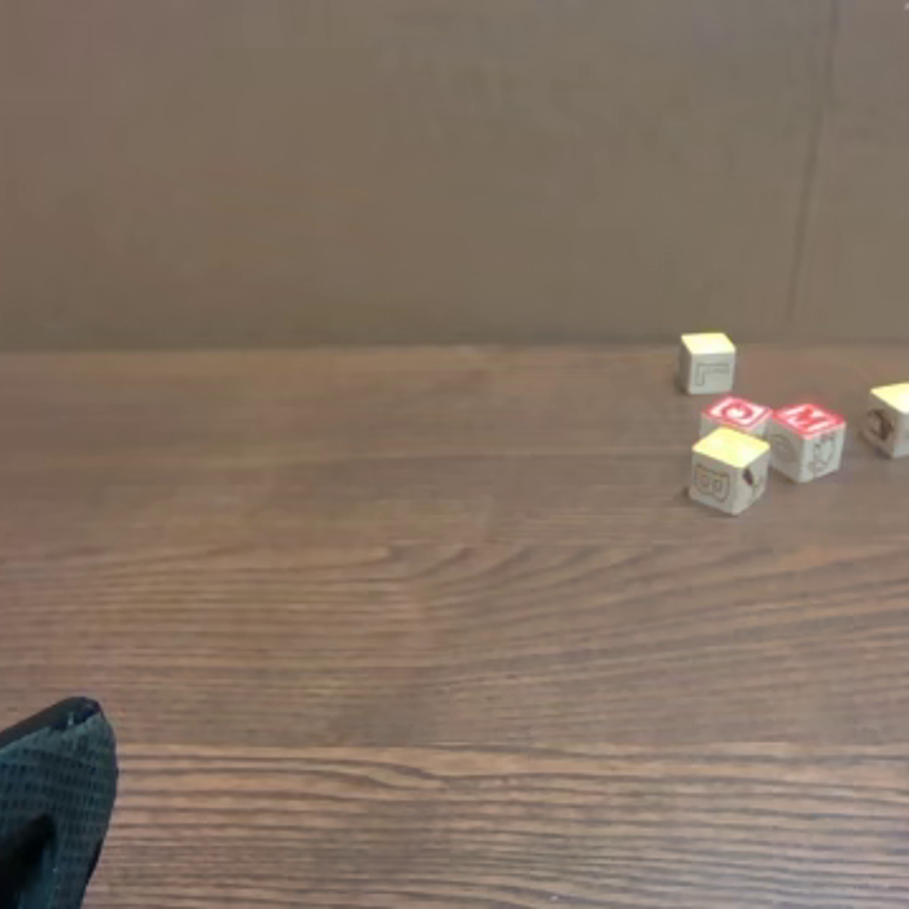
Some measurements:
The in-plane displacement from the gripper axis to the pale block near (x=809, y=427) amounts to 15cm to the right and 11cm down.
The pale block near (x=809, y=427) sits 37cm from the gripper's fingertips.
